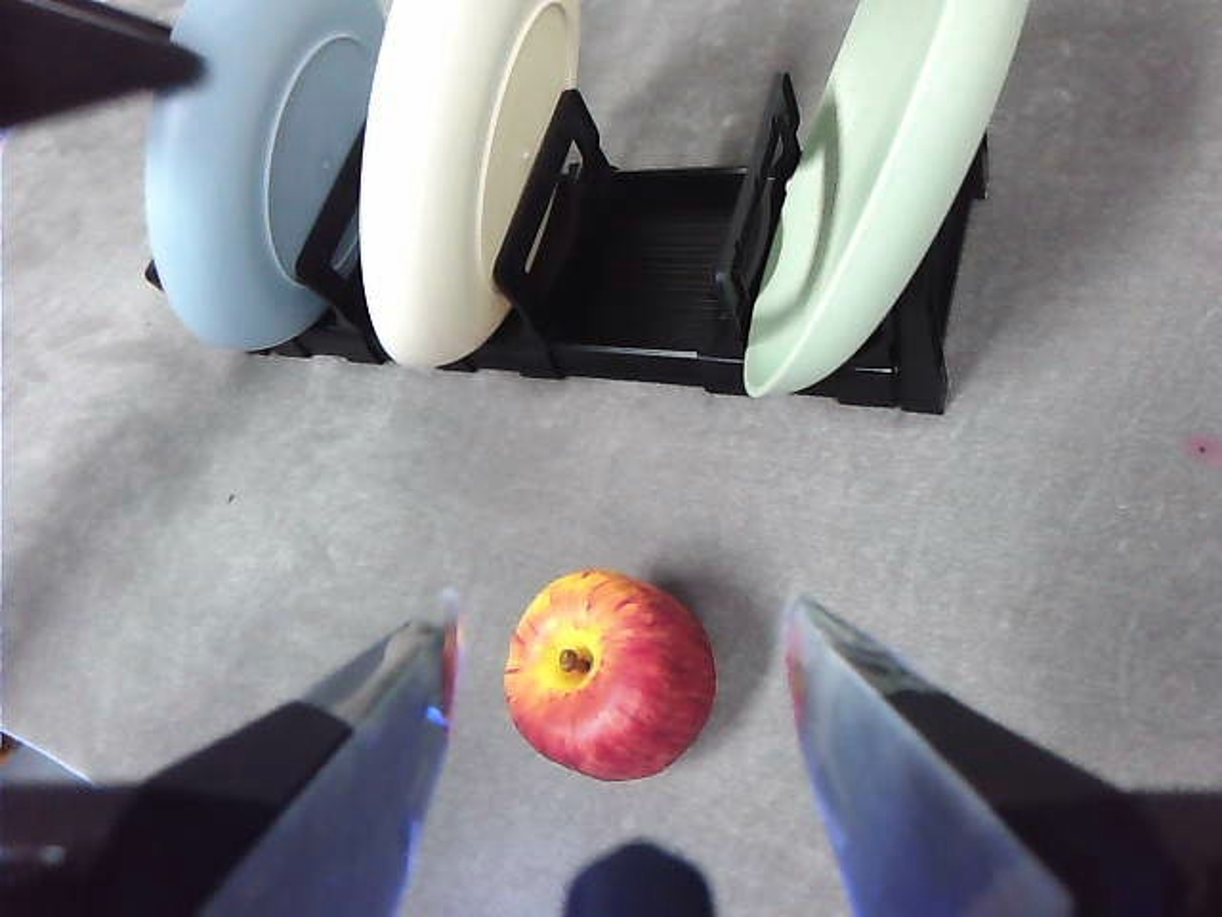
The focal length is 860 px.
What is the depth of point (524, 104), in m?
0.333
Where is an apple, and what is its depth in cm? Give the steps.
Position in the image: (611, 673)
Edge pixels: (512, 634), (707, 717)
Apparent span = sqrt((707 - 512)^2 + (717 - 634)^2) = 212 px
Physical span: about 7.3 cm
Distance from the camera = focal length * physical span / apparent span = 860 * 7.3 / 212 = 29.6 cm
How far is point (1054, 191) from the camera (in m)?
0.361
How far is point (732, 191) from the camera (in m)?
0.414
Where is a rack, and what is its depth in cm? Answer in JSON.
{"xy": [650, 268], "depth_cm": 42.3}
